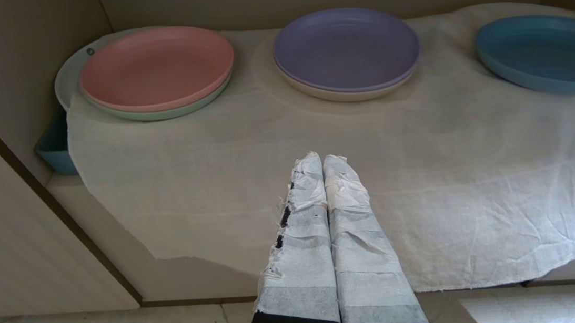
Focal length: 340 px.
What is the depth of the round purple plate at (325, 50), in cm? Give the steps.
Actual span: about 19.8 cm
Endpoints: (273, 50), (419, 50)
Span in pixels = 419 - 273 = 146 px
Distance = focal length * actual span / span in pixels = 340 * 19.8 / 146 = 46.1 cm
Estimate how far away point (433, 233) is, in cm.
42.5
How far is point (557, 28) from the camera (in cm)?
49.0
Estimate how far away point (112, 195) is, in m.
0.442
